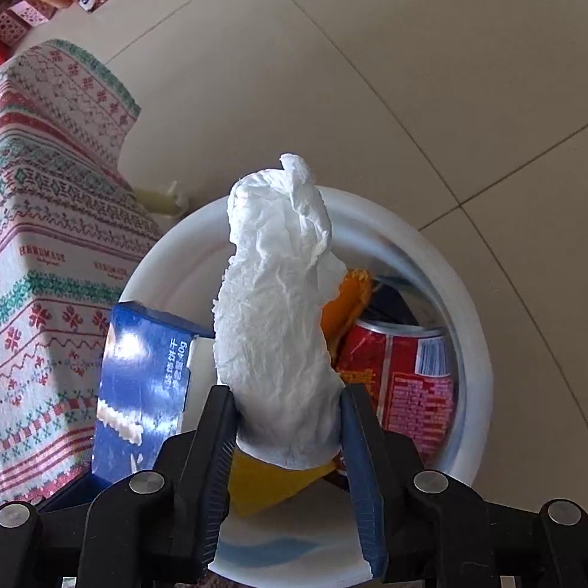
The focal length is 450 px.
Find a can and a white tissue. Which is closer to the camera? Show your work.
Can: pixel (405, 367), depth: about 22.5 cm
White tissue: pixel (272, 356), depth: about 10.1 cm
Depths: 10.1 < 22.5
Closer: white tissue
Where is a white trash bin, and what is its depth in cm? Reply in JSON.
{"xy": [302, 544], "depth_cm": 20.0}
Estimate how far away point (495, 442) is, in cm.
42.4
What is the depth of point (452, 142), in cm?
50.3
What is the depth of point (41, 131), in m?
0.328
